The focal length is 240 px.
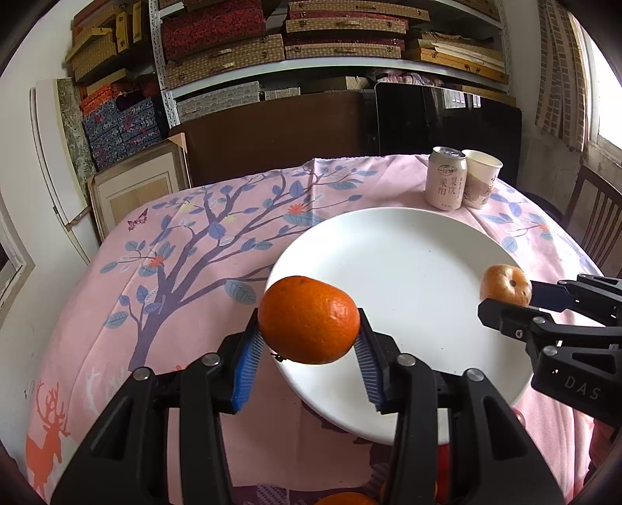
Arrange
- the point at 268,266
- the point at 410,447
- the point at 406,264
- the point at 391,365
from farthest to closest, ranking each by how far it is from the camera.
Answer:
the point at 268,266, the point at 406,264, the point at 391,365, the point at 410,447

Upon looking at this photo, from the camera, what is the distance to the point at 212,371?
0.228ft

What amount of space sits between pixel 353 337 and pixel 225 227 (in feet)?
0.99

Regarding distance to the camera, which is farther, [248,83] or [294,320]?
[248,83]

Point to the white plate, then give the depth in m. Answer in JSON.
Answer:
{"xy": [407, 267], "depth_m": 0.236}

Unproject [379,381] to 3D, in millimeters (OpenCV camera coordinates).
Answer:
(24, 42, 71)

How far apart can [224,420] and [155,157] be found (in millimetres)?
1120

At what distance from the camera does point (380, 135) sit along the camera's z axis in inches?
35.20

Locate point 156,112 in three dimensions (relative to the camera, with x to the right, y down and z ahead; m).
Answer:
(-0.740, -0.705, 0.838)

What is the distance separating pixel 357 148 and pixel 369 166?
623 millimetres

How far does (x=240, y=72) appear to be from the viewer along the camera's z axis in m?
0.76

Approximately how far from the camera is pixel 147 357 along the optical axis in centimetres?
18.3

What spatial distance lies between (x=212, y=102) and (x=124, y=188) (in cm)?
59.6

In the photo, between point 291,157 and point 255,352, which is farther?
point 291,157

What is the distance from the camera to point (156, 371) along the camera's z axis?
172 mm

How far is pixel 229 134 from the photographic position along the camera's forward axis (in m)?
0.91

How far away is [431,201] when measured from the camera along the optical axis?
33.1 centimetres

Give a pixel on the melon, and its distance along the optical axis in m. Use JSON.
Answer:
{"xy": [505, 285], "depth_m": 0.111}

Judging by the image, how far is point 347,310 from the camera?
95 mm
